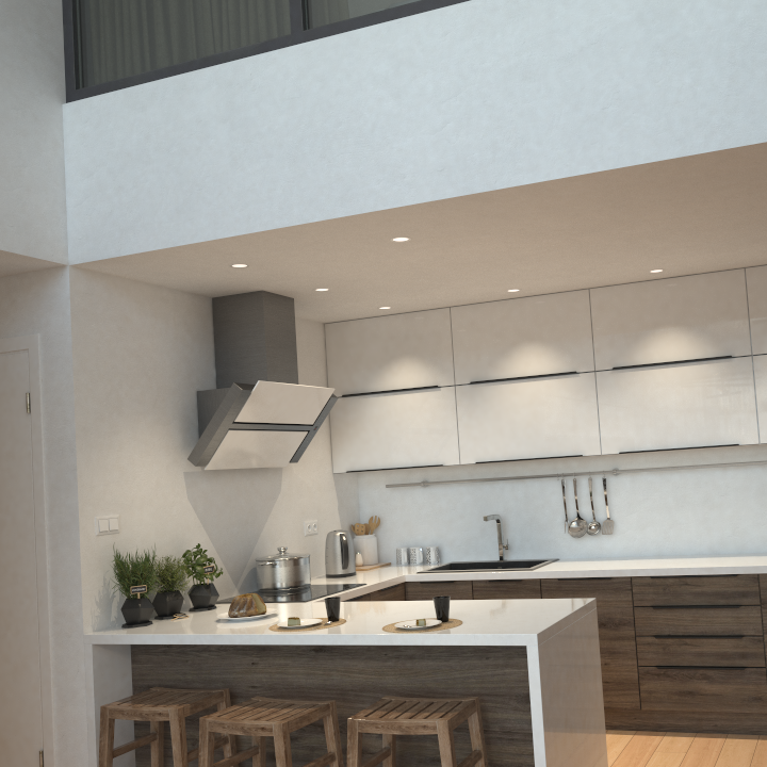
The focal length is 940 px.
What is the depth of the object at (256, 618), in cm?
407.5
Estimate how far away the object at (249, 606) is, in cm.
409.2
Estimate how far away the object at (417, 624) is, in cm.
351.8
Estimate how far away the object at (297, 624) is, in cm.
373.9
